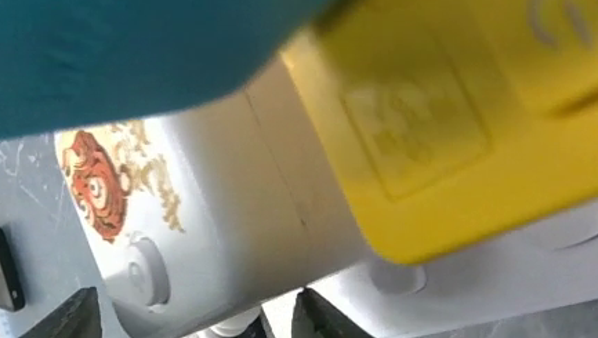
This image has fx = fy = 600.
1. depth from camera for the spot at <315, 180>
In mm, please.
Maybe 114 mm.
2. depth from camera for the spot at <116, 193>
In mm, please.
Maybe 113 mm.
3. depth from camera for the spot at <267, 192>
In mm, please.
Maybe 106 mm.
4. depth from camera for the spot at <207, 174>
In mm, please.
Maybe 100 mm.
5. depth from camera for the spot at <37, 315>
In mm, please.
Maybe 499 mm.
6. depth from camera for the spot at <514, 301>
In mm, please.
Maybe 161 mm.
